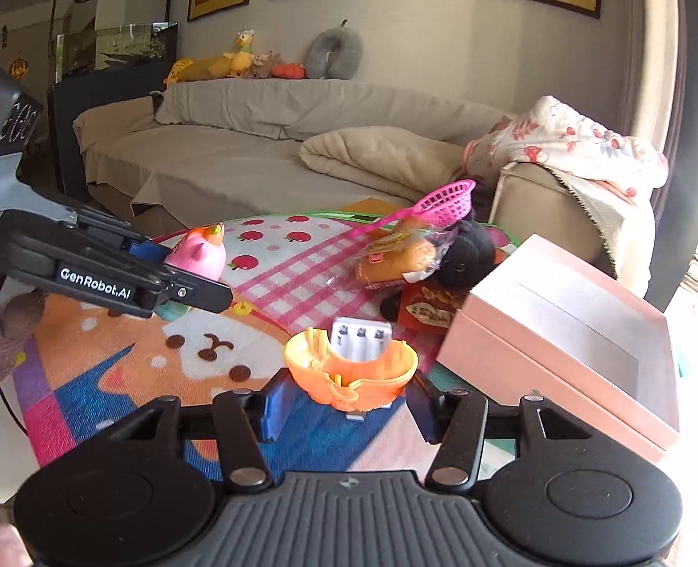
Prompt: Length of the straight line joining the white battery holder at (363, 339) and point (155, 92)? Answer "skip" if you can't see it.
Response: 248.1 centimetres

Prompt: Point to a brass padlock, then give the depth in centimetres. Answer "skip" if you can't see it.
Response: skip

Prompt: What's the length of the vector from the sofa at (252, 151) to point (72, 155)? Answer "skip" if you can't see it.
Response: 153.7 centimetres

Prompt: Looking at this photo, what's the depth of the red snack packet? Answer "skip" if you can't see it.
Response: 30.2 centimetres

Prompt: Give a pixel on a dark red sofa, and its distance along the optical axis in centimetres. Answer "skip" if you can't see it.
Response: skip

